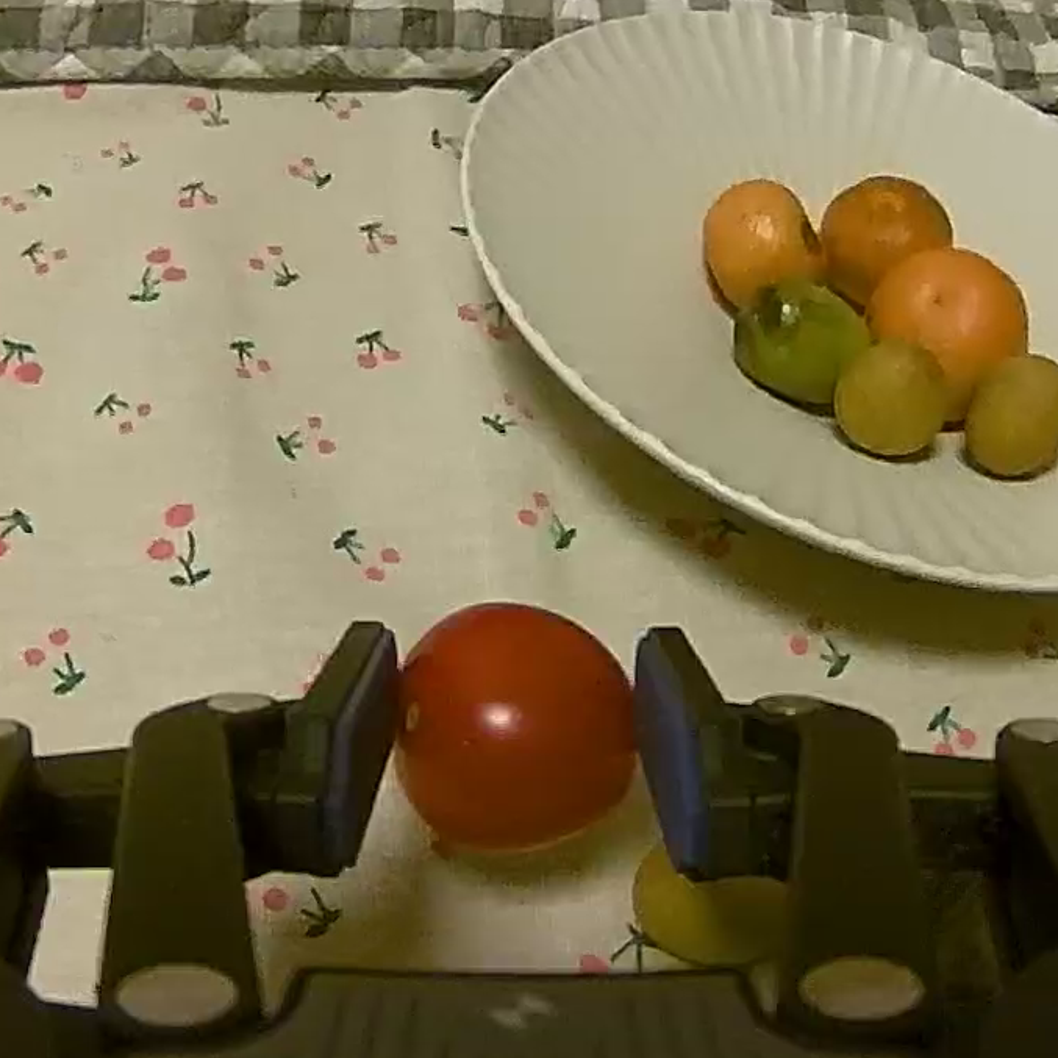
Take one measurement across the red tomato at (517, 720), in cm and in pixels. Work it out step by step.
Physical size ≈ 3.4 cm
Edges: (517, 605), (517, 852)
Size in the image = 852 - 605 = 247 px
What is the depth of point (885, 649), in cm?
23.4
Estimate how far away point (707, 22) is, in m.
0.34
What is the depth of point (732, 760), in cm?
10.7
